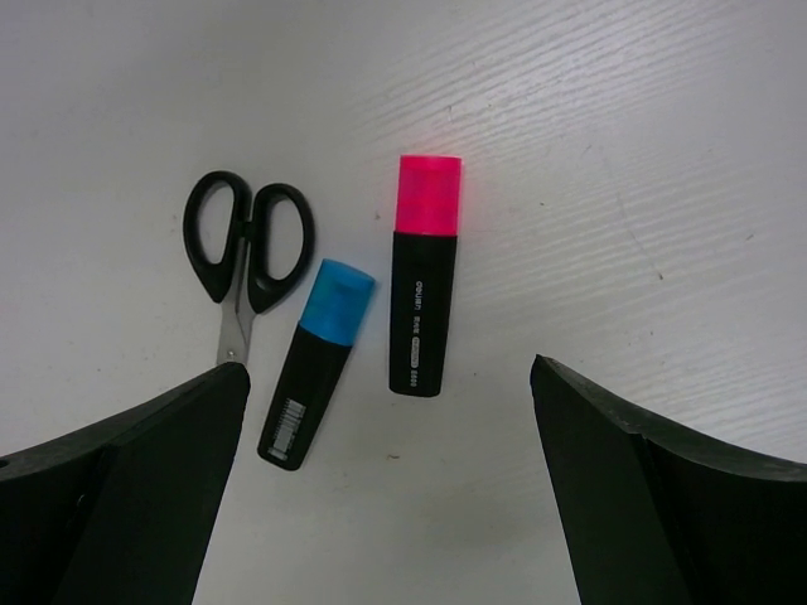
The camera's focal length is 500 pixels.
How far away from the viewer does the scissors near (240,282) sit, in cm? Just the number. 23.7
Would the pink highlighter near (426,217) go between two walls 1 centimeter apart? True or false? False.
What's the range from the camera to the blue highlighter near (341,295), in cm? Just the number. 21.9
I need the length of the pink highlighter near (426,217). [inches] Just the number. 4.1
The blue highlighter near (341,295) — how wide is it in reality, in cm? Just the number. 2.5
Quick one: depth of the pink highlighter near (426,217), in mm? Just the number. 206
